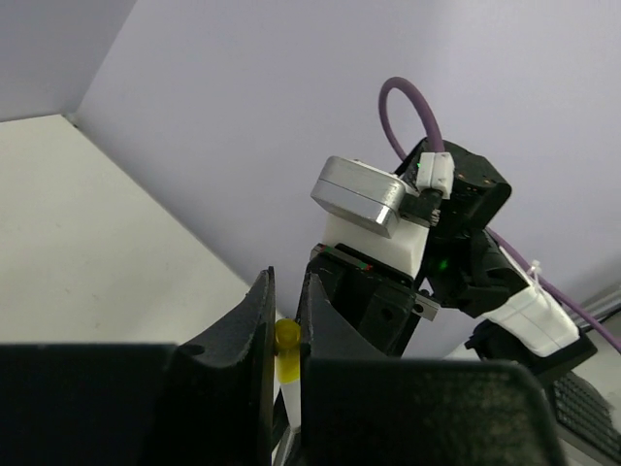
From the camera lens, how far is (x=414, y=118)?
0.676 metres

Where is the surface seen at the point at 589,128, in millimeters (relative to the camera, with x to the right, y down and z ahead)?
(475, -181, 637)

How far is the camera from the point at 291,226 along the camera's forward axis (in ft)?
2.645

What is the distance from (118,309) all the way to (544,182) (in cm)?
75.4

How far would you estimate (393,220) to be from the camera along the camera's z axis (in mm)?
186

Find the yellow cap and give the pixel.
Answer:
(286, 335)

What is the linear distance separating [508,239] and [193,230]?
660 mm

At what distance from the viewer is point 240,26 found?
66.6 centimetres

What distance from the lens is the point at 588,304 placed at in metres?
0.755

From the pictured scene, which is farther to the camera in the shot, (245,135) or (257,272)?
(257,272)

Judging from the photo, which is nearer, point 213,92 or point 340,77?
point 340,77

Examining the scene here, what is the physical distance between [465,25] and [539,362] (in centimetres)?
51.6

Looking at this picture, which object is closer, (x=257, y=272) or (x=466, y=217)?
(x=466, y=217)

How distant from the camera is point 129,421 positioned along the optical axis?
31 mm

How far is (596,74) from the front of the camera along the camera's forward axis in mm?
605

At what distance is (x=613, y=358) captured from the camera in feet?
2.827

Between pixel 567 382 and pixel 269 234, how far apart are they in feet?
2.145

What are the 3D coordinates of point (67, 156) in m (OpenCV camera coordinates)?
(-0.444, -0.145, 0.690)
